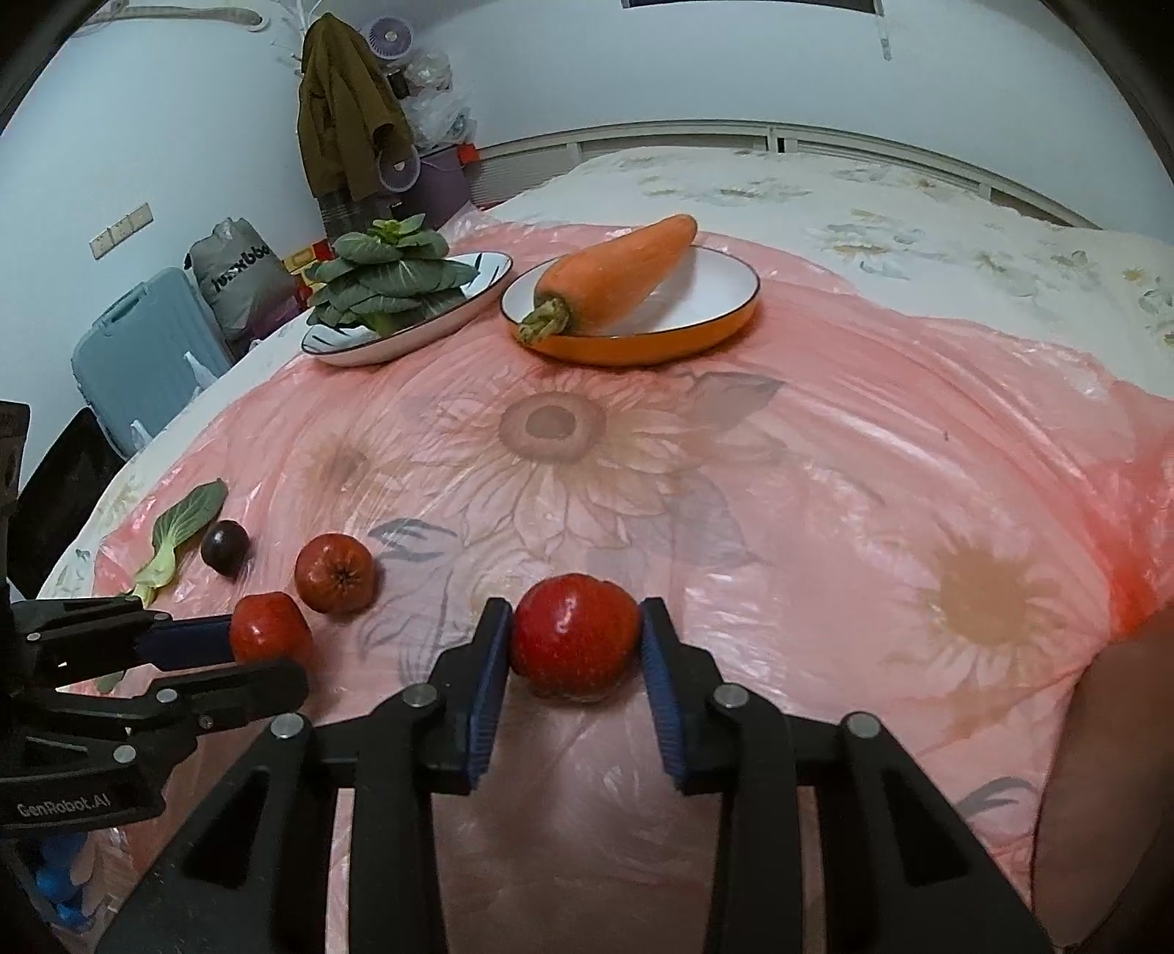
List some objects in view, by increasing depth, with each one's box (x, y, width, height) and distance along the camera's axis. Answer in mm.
dark purple fruit: [200, 520, 50, 58], 166 mm
orange carrot: [517, 214, 181, 131], 222 mm
green leafy vegetable: [333, 233, 69, 31], 251 mm
orange white plate: [500, 247, 260, 120], 257 mm
green leafy vegetable: [305, 258, 53, 25], 260 mm
green leafy vegetable: [351, 294, 70, 22], 265 mm
green leafy vegetable: [327, 280, 50, 33], 266 mm
green leafy vegetable: [369, 214, 56, 31], 268 mm
white oval plate: [302, 252, 211, 115], 275 mm
green leafy vegetable: [398, 231, 52, 28], 284 mm
green leafy vegetable: [364, 312, 52, 26], 305 mm
gray plastic bag: [188, 219, 108, 133], 969 mm
purple fan: [378, 146, 42, 47], 1355 mm
purple trash bin: [396, 146, 75, 83], 1563 mm

